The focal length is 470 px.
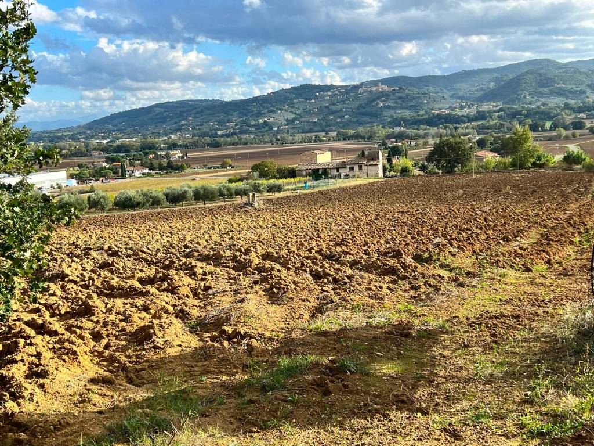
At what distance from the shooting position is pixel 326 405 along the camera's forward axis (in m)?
6.79

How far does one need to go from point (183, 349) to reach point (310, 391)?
10.2ft

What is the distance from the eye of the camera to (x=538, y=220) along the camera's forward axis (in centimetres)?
2130

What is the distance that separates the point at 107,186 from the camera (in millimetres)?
71188

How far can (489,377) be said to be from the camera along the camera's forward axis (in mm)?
7414

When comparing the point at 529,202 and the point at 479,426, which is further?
the point at 529,202

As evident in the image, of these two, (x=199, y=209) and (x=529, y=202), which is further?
(x=199, y=209)

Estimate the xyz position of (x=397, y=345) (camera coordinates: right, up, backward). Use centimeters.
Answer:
(188, -229, -885)

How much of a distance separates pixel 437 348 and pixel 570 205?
70.4ft

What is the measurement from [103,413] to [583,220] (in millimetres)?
20989

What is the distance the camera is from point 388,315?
416 inches

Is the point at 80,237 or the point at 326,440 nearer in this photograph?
the point at 326,440

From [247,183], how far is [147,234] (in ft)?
96.4

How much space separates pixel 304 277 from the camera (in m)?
13.7

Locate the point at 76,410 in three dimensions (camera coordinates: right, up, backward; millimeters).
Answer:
(-3158, -2692, -6793)

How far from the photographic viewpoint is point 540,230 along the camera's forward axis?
1933 centimetres

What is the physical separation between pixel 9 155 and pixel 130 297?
6618 millimetres

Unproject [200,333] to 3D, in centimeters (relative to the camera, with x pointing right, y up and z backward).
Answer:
(-204, -233, -1005)

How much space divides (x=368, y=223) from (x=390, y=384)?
55.1 feet

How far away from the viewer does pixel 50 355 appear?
8.26m

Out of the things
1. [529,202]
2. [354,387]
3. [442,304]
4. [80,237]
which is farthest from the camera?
[529,202]

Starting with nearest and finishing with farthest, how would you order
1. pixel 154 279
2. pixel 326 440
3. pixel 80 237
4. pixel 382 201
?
pixel 326 440, pixel 154 279, pixel 80 237, pixel 382 201

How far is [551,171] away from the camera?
53.0 meters
